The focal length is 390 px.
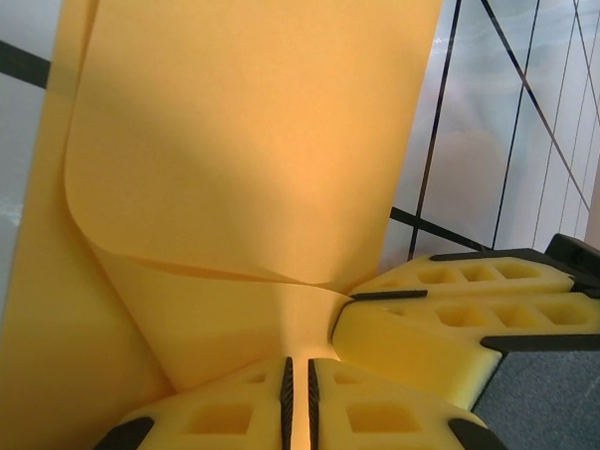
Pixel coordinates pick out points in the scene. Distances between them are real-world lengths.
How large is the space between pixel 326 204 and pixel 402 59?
0.056 metres

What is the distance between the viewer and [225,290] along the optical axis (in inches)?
3.17

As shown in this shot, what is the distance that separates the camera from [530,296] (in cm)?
10.3

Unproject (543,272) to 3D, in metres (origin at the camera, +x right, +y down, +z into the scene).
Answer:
(0.071, 0.014, 0.115)

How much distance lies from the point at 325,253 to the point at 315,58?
48 millimetres

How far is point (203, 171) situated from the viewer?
7.5 centimetres

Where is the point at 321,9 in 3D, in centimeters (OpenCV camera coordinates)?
(0.5, -5.1, 9.3)

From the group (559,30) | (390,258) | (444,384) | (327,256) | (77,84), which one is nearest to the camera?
(77,84)

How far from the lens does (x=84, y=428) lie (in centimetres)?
6.3

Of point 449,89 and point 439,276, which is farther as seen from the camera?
point 449,89

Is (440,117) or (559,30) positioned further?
(559,30)

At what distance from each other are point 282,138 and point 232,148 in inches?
0.56

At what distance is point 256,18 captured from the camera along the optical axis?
79 millimetres

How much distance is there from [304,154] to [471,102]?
109 millimetres

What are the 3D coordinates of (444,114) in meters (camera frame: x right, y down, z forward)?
(0.055, -0.042, 0.151)

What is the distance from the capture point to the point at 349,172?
0.359 feet

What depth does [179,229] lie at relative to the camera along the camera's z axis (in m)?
0.072

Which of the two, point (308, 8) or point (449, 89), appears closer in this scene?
point (308, 8)

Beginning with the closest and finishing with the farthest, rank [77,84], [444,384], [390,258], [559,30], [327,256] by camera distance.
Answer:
1. [77,84]
2. [444,384]
3. [327,256]
4. [390,258]
5. [559,30]

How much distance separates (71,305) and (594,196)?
66.3 centimetres

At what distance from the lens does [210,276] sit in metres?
0.078

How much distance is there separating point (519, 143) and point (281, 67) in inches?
7.85

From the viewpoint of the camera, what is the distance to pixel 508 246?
24.3 centimetres
